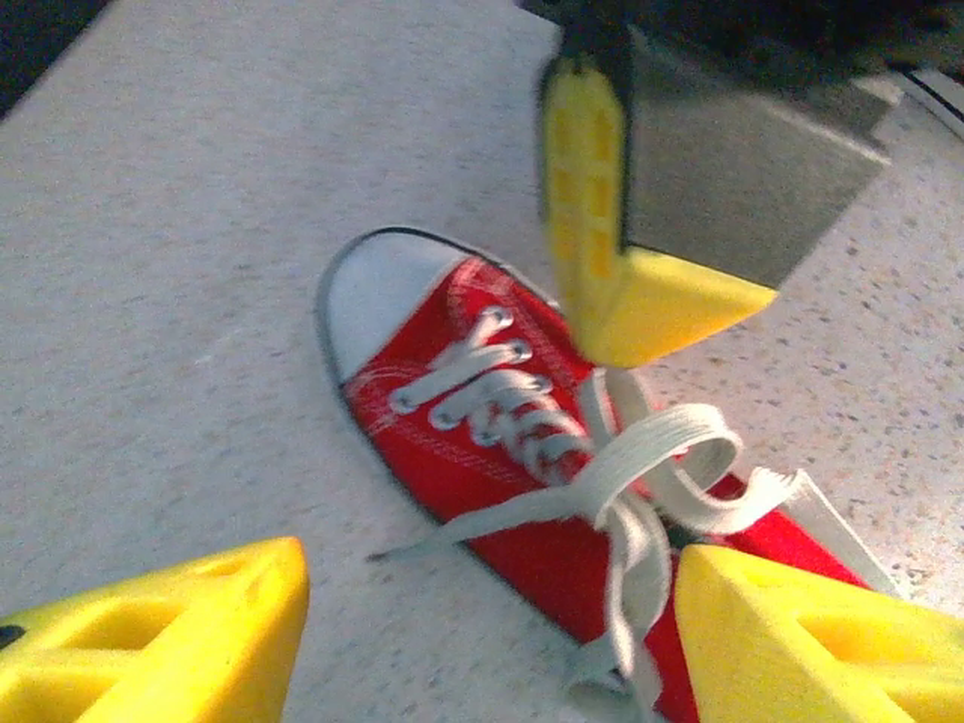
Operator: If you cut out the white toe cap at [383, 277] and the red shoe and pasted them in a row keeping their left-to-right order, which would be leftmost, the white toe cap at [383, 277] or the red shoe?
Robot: The white toe cap
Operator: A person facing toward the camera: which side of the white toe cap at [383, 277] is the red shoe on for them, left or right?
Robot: Left
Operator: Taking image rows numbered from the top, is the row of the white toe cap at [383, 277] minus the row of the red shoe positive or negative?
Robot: Negative
